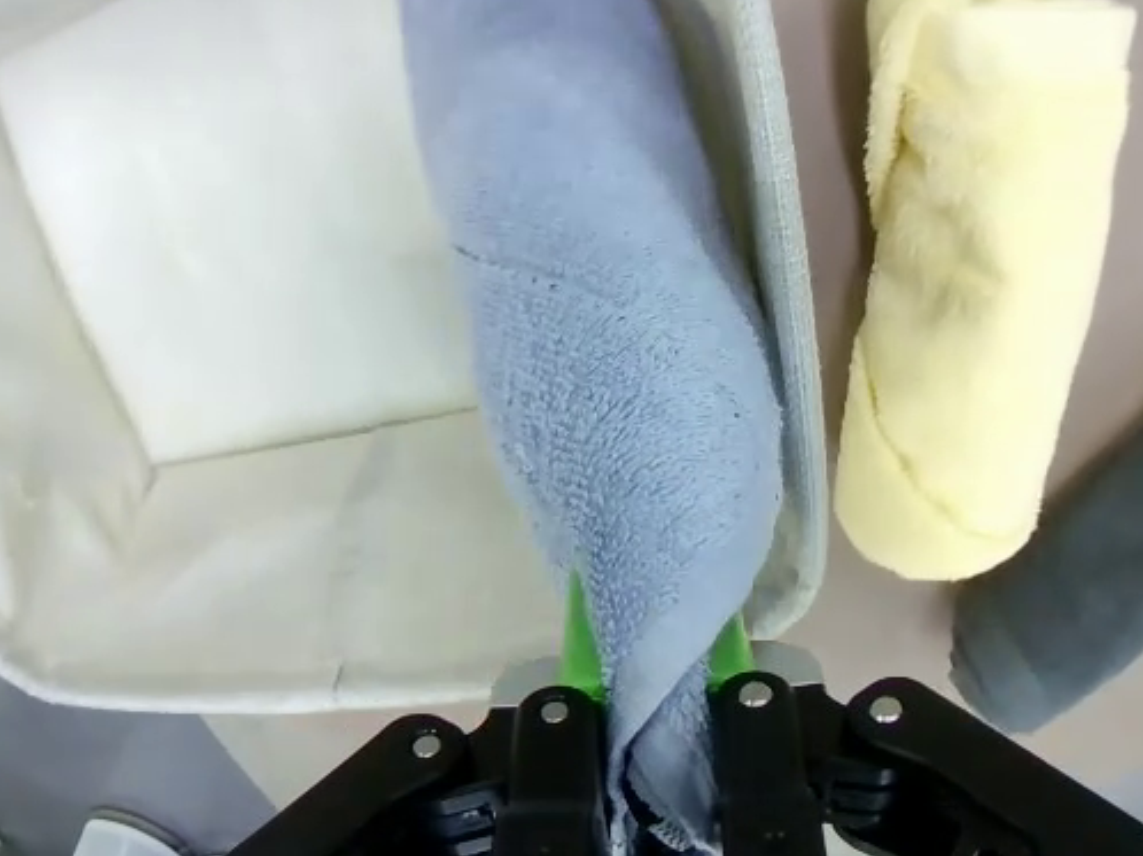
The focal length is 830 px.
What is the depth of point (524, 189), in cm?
15.2
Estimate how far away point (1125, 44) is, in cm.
19.7
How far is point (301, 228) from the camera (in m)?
0.295
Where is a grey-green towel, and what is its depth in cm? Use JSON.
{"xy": [1128, 554], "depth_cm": 29.8}
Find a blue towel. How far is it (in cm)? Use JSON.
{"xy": [618, 329], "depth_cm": 13.6}
